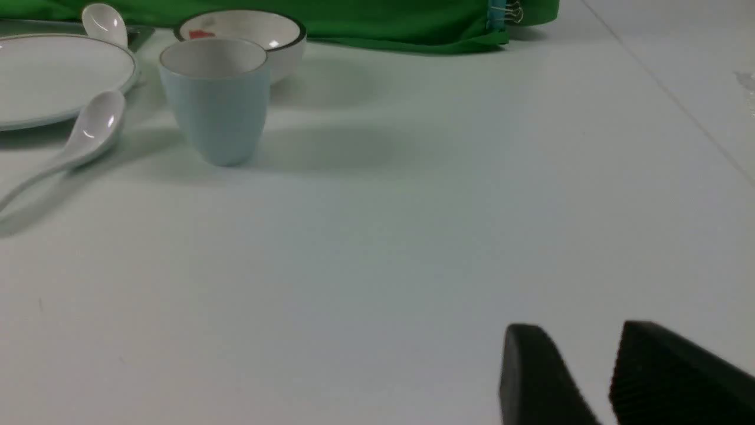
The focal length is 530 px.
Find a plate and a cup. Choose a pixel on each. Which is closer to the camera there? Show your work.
Plate: pixel (59, 66), depth ≈ 49.0 cm
Cup: pixel (213, 68), depth ≈ 40.2 cm
Depths: 40.2 < 49.0
Closer: cup
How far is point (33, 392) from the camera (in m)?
0.247
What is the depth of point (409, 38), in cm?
61.4
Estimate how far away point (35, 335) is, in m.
0.271
